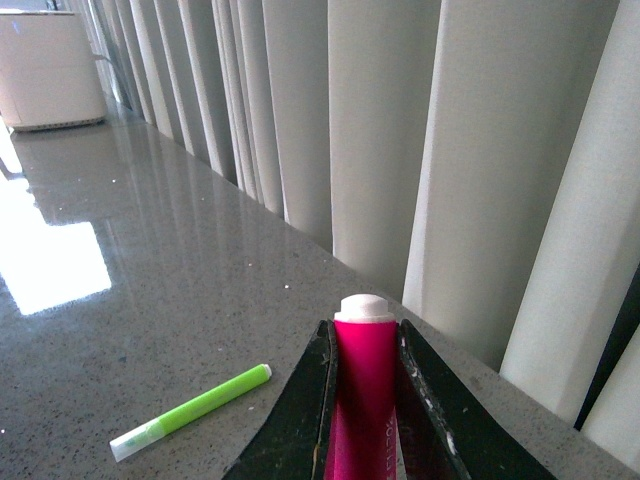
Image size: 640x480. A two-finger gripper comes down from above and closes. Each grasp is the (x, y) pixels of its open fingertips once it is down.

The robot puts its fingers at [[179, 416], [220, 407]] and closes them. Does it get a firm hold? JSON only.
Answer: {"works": false, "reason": "too_narrow"}

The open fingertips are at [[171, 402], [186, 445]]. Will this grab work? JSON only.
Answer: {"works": true}

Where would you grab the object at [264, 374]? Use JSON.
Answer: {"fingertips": [[192, 393], [215, 427]]}

